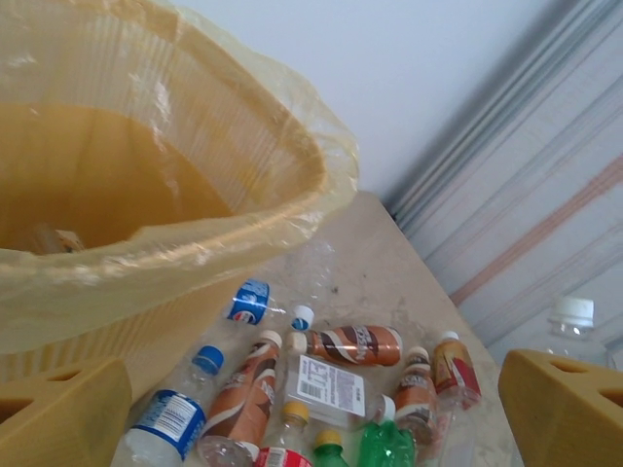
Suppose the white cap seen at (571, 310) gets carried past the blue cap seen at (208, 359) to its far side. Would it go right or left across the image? Left
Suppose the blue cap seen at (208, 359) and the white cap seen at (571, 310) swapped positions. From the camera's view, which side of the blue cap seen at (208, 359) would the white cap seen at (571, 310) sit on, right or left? Left
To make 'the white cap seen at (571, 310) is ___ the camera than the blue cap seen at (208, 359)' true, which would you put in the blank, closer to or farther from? Farther from
